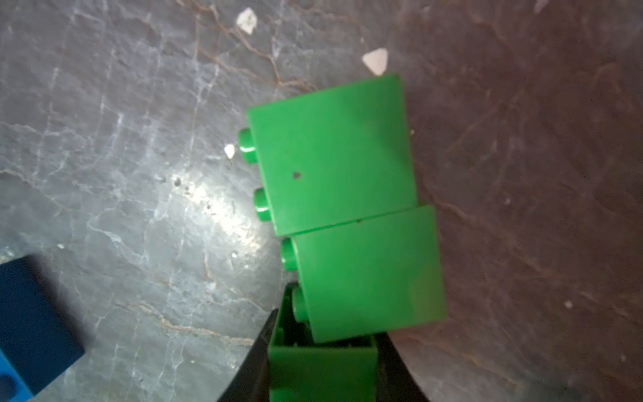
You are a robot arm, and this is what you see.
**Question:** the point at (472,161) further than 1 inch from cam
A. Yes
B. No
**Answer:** A

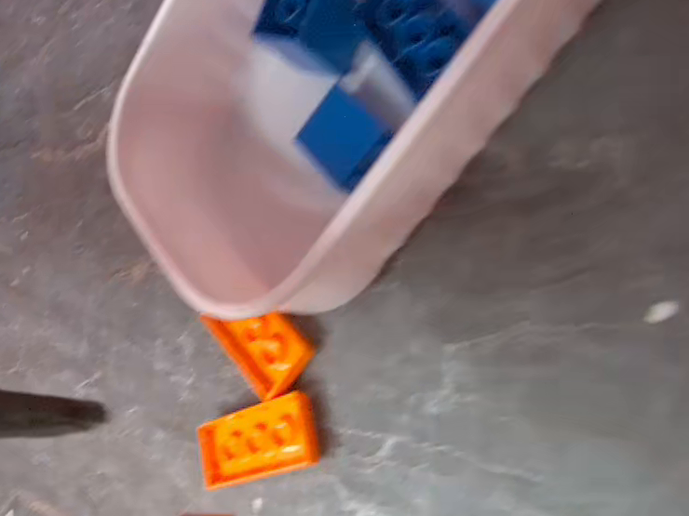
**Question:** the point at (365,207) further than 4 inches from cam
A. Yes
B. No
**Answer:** A

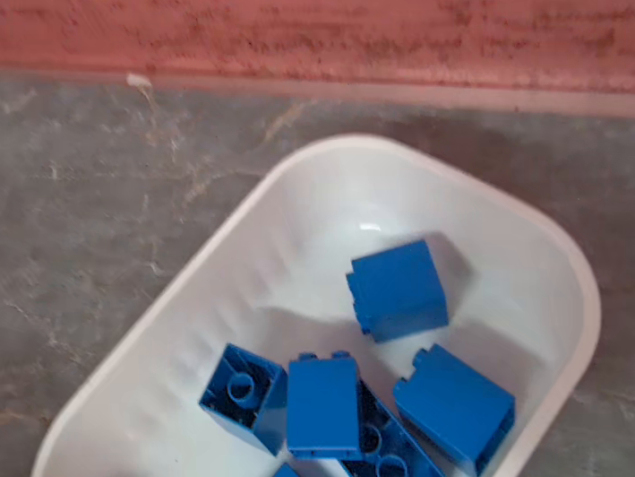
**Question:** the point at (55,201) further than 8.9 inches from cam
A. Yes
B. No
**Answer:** A

